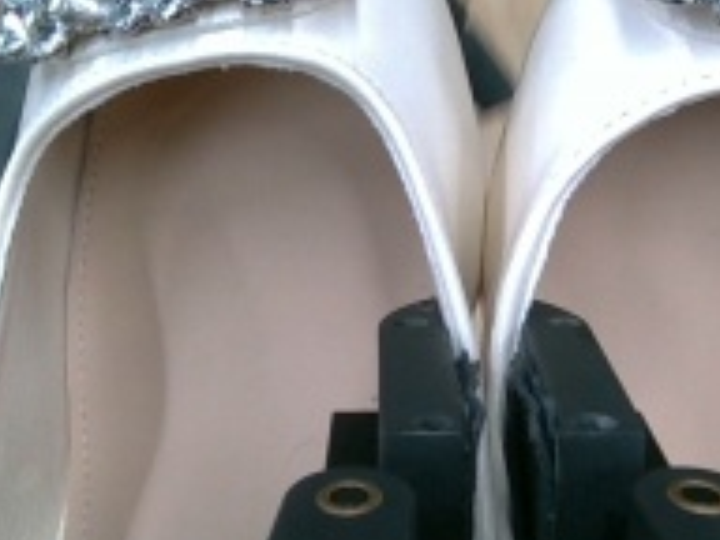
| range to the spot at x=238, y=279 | 17 centimetres. |
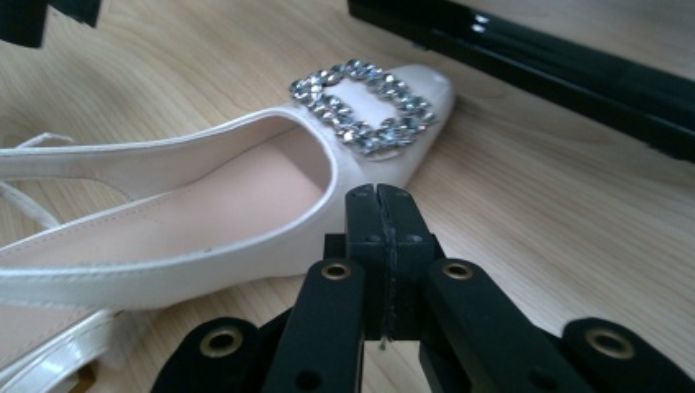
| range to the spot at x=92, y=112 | 25 centimetres. |
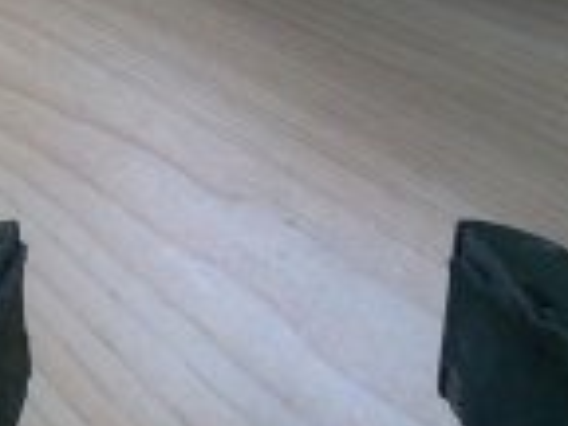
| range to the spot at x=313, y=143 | 20 centimetres. |
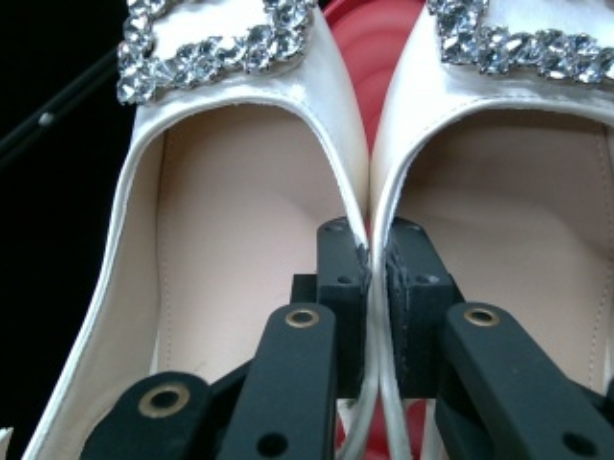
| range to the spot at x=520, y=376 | 6 centimetres. |
